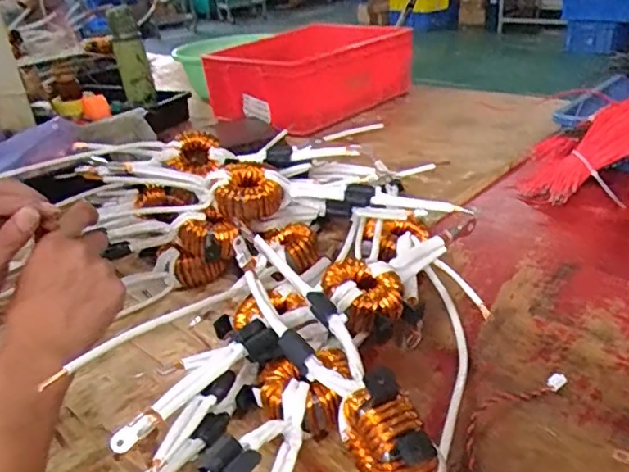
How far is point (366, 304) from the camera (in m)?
0.54
